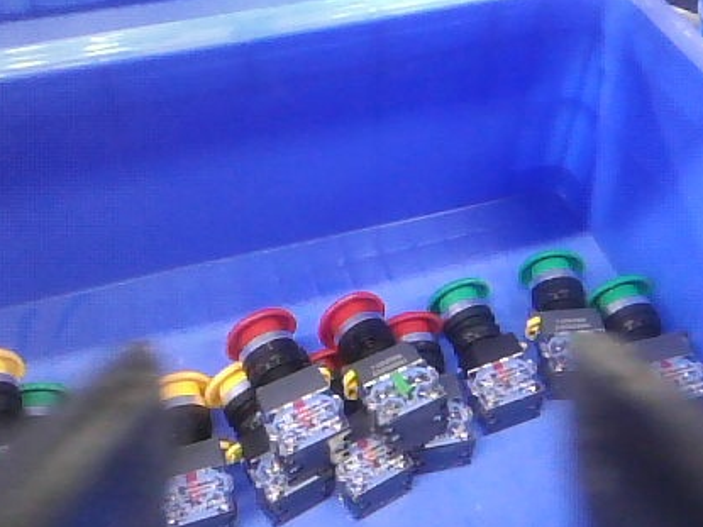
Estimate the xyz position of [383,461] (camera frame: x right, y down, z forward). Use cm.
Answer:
(1.5, 9.3, 40.0)

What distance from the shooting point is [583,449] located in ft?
0.343

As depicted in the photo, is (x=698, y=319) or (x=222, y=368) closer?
(x=698, y=319)

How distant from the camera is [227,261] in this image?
20.09 inches

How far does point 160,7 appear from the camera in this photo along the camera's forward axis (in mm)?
706

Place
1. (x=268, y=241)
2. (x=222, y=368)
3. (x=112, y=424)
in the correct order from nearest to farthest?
(x=112, y=424), (x=222, y=368), (x=268, y=241)

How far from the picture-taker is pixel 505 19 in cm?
43.6

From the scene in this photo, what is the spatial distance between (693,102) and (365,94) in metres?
0.166

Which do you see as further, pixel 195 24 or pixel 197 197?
pixel 197 197

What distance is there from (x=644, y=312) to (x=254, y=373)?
0.210 meters

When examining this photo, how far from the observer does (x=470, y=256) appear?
0.515m

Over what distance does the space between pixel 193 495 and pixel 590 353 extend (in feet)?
1.048

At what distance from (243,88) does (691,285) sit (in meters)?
0.253

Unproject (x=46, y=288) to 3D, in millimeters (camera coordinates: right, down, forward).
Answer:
(-176, 14, 487)

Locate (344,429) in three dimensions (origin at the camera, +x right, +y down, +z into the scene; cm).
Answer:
(-0.3, 7.4, 38.2)

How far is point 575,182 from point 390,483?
0.233 m

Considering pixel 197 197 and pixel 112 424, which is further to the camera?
pixel 197 197

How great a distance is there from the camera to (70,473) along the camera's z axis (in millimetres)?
85

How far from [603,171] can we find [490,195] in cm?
7.7

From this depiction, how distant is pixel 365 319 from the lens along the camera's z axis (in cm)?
42.2

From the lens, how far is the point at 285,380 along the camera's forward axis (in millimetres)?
395

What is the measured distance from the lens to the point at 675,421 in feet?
0.291

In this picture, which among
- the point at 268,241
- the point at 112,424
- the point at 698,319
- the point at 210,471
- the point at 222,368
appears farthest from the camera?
the point at 268,241
